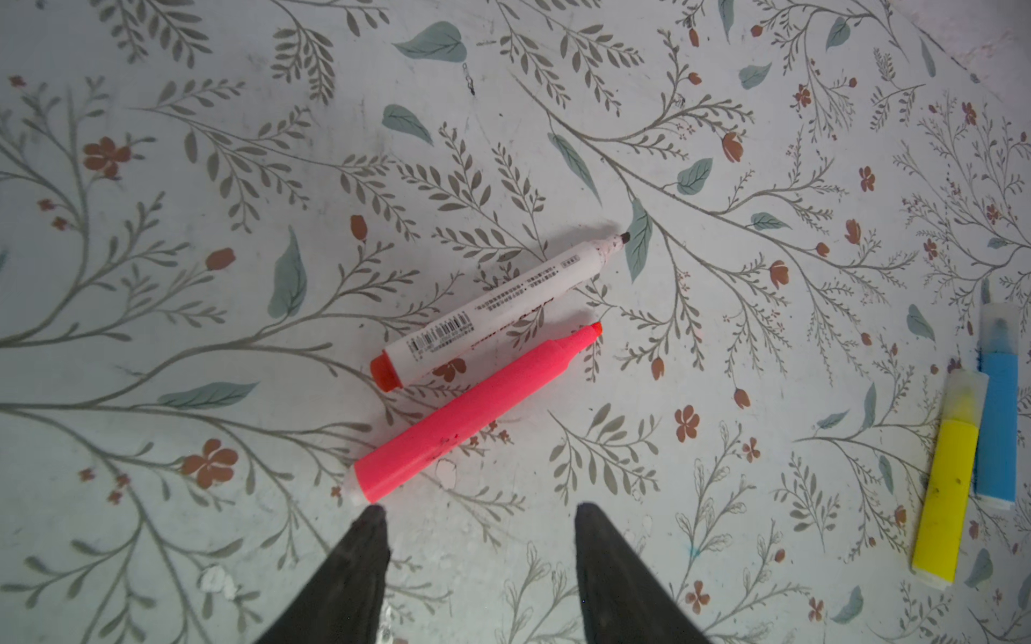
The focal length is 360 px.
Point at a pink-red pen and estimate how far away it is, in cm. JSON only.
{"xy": [395, 461], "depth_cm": 13.3}
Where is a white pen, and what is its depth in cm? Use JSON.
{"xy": [452, 334], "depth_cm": 13.9}
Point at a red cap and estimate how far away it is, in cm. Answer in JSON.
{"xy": [384, 377], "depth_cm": 13.3}
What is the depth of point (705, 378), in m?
0.19
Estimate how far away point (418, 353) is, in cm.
13.4
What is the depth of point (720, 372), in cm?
19.4
